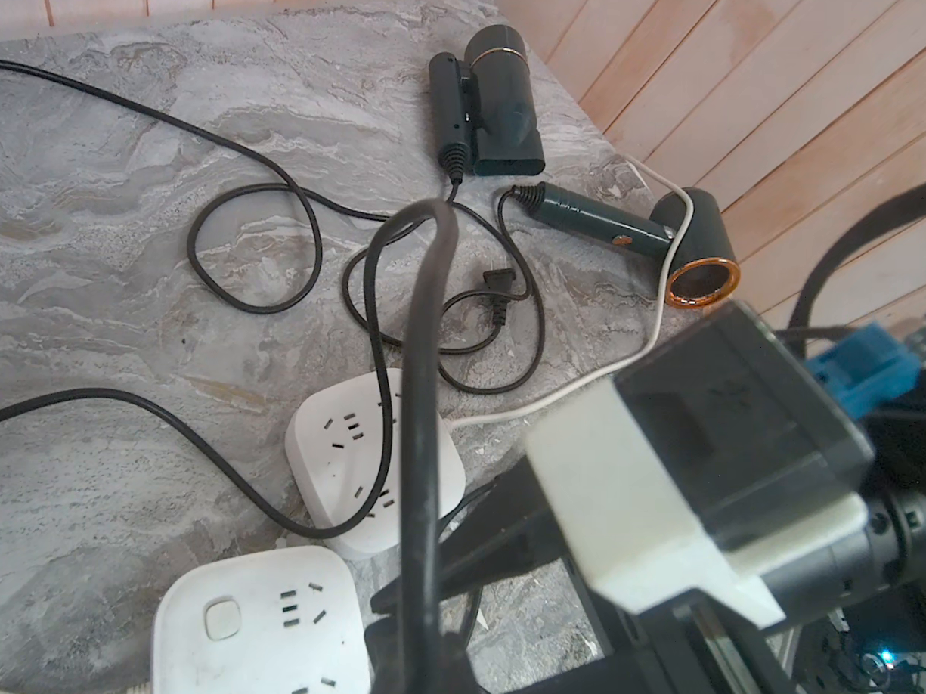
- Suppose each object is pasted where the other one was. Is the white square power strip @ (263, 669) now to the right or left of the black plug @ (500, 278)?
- right
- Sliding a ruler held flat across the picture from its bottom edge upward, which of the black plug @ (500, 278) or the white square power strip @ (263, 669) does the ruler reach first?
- the white square power strip
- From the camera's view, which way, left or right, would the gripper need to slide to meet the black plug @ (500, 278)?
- right
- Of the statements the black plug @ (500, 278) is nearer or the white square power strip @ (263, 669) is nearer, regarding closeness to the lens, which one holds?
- the white square power strip is nearer
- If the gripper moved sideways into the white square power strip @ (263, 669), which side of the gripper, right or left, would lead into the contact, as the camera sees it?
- left
